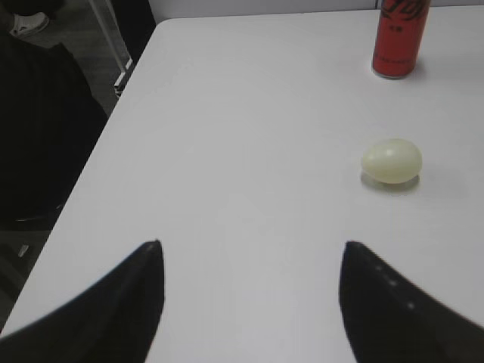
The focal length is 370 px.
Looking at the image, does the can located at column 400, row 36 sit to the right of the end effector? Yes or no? Yes.
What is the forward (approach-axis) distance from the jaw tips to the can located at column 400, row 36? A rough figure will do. 15 inches.
